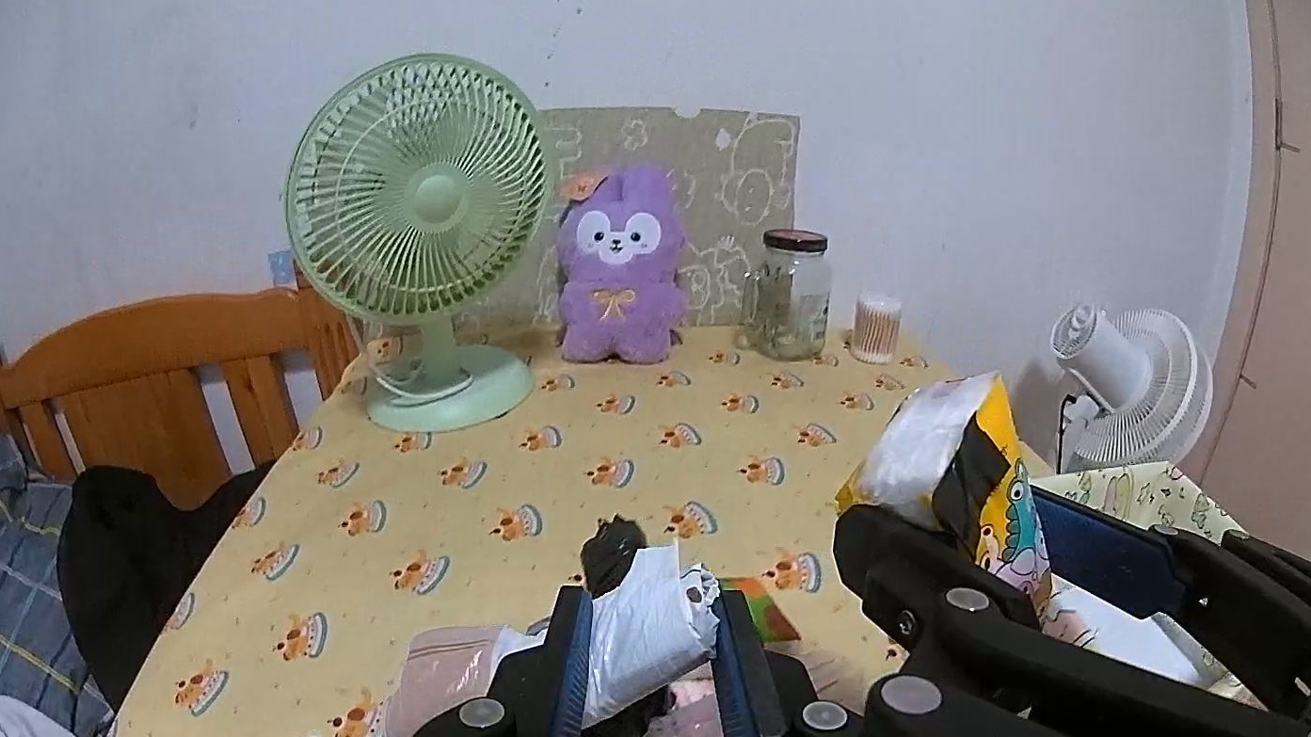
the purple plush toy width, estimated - 13cm
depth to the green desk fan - 36cm
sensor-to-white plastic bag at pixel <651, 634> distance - 11cm
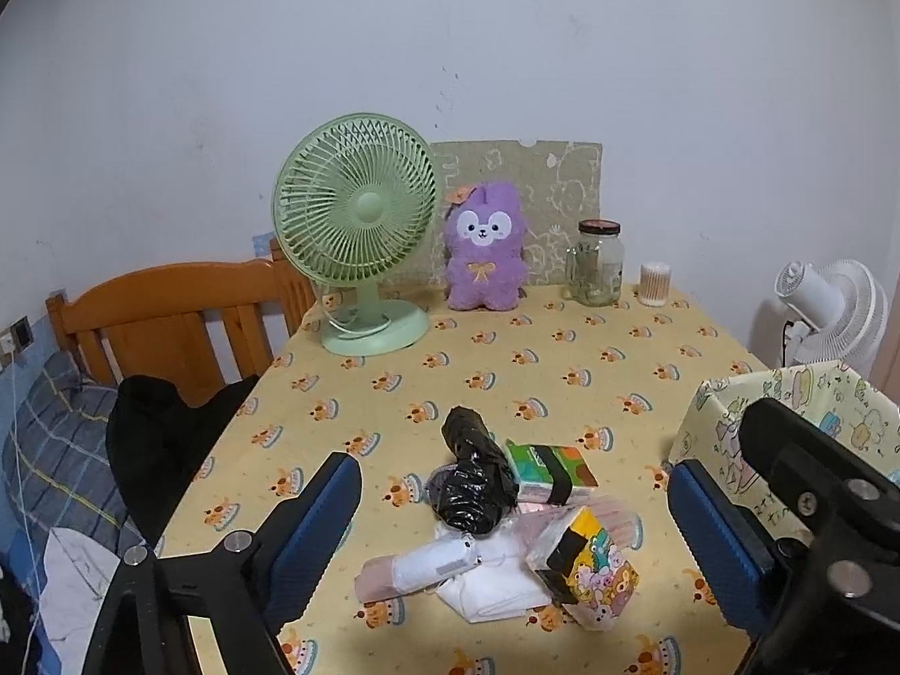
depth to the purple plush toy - 66cm
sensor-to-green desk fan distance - 42cm
